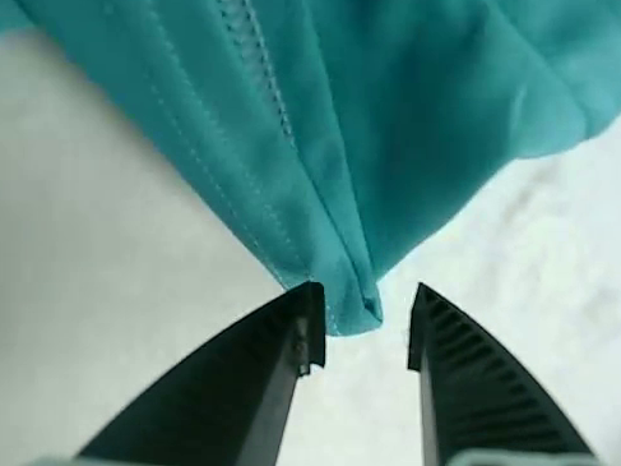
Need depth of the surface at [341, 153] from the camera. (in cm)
I'd estimate 12.9 centimetres.
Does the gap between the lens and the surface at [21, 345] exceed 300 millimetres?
no
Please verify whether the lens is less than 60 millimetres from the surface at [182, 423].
no
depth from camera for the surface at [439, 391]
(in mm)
Estimated at 94 millimetres.
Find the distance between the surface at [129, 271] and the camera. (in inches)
The surface at [129, 271] sits about 5.6 inches away.
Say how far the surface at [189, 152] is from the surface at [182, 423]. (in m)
Somewhere around 0.059 metres.
